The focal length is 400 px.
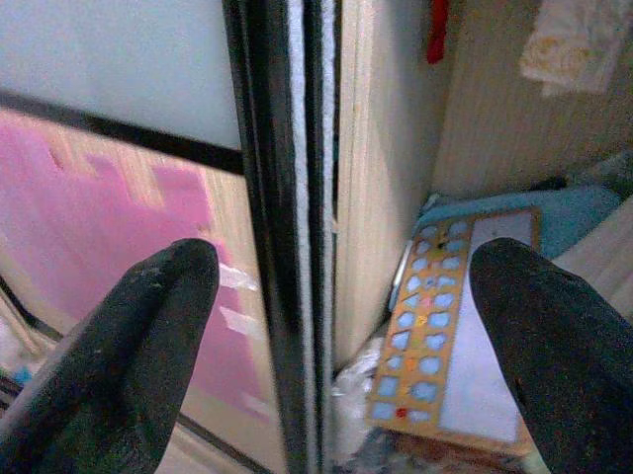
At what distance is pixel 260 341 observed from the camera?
0.415m

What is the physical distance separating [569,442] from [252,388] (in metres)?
0.477

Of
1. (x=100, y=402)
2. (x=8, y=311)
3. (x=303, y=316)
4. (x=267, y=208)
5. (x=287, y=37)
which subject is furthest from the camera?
(x=8, y=311)

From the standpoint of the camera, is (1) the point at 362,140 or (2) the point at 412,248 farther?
(2) the point at 412,248

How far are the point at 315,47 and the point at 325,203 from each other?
0.381 ft

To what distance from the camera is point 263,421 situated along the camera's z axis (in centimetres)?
54.3

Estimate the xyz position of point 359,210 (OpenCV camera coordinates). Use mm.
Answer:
(43, -28, 439)

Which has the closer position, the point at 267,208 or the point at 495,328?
the point at 495,328

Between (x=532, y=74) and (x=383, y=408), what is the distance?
48.9 cm

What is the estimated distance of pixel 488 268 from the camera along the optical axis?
93 millimetres

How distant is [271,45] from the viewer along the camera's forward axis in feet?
0.735

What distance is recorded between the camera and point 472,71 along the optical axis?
0.583 metres

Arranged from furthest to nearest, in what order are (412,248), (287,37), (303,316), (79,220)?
(412,248), (79,220), (303,316), (287,37)

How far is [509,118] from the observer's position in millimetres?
602

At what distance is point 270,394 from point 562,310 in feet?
1.516

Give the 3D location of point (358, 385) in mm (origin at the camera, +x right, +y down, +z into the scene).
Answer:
(53, 206, 556)

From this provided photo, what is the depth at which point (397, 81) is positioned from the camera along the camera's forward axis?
1.374 feet

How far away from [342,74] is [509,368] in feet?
1.060

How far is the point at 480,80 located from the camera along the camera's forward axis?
0.586 metres

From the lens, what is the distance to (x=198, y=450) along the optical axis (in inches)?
29.51

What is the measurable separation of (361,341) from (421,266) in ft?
0.511

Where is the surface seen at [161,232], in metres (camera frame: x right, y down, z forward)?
(-0.149, -0.004, 0.378)

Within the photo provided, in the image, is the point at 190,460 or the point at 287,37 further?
the point at 190,460
